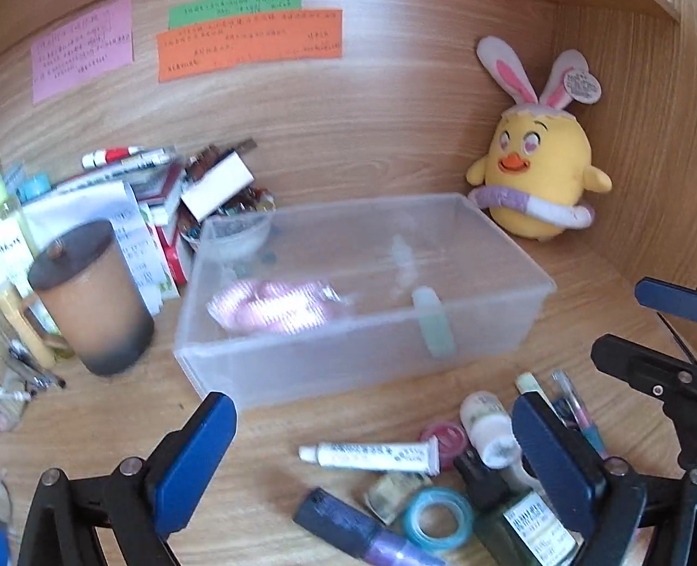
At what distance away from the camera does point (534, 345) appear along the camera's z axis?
26.2 centimetres

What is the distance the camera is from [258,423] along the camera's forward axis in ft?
0.706

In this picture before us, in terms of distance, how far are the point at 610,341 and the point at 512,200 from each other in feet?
0.867

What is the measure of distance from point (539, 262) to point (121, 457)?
1.536 ft

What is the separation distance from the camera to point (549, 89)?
33.1 centimetres

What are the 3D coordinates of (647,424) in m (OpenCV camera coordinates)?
(0.250, 0.117, 0.179)

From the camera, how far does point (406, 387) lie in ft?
0.779

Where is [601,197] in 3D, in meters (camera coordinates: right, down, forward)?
(0.337, -0.122, 0.349)

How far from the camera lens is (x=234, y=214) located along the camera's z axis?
0.336 meters

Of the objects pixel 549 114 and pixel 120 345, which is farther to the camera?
pixel 549 114

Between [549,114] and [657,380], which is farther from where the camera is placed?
[549,114]

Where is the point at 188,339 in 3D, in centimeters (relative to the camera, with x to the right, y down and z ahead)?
(-9.3, 3.1, 17.6)

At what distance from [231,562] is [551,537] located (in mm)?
177

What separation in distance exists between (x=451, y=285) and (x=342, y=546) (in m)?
0.257

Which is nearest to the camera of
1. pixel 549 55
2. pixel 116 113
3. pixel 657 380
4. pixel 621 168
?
pixel 657 380

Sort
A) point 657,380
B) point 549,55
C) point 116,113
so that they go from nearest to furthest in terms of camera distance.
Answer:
point 657,380, point 116,113, point 549,55

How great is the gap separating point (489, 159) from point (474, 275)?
19.2 cm

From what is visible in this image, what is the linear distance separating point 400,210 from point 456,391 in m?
0.183

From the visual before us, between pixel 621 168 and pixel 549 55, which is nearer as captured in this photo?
pixel 621 168

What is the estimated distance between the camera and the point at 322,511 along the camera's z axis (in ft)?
0.471

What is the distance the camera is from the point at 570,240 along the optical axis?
15.86 inches

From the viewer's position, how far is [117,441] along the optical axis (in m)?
0.192

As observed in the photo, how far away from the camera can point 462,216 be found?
0.326 meters
